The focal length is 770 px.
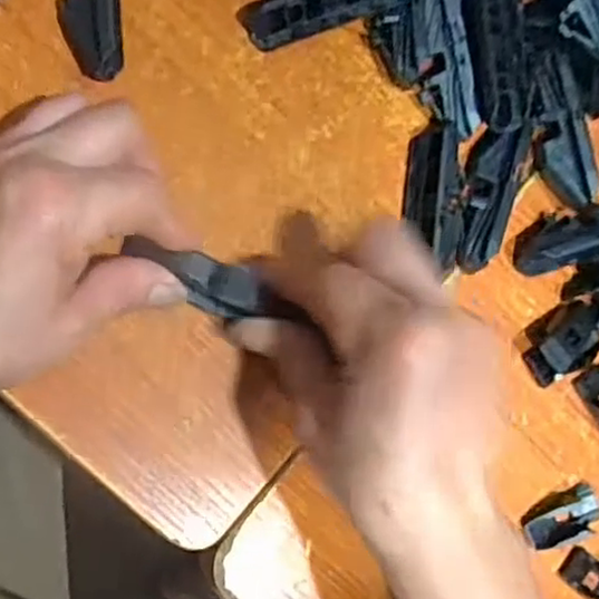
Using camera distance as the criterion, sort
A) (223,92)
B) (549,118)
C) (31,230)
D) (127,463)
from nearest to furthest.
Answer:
(31,230) → (127,463) → (223,92) → (549,118)

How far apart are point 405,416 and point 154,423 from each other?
0.112 m

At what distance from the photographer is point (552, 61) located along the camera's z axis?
402 millimetres

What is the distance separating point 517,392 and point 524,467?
0.037m

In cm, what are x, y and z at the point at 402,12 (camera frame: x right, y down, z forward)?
(4.4, -12.7, 37.7)

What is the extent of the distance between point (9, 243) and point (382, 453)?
146 millimetres

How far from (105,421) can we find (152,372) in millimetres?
29

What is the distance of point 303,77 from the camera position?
0.373 metres

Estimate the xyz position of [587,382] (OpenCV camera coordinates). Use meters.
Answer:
(0.139, 0.042, 0.397)

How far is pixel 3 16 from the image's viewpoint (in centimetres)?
33.1

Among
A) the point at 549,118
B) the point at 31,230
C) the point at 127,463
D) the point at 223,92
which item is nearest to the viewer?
the point at 31,230

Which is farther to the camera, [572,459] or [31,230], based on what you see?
[572,459]

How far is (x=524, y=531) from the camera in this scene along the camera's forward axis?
1.222 feet

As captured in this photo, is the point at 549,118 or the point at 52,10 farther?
the point at 549,118

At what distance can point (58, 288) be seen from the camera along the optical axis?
10.48 inches

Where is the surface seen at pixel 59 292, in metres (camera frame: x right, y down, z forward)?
(-0.085, -0.003, 0.267)

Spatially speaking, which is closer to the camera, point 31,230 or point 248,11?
point 31,230

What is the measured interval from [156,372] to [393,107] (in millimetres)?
169

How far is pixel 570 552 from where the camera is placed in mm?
380

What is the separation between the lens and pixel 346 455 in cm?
27.8

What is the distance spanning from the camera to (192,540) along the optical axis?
31.7 centimetres

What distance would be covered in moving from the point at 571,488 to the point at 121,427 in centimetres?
21.9

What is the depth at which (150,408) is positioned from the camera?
1.066 feet
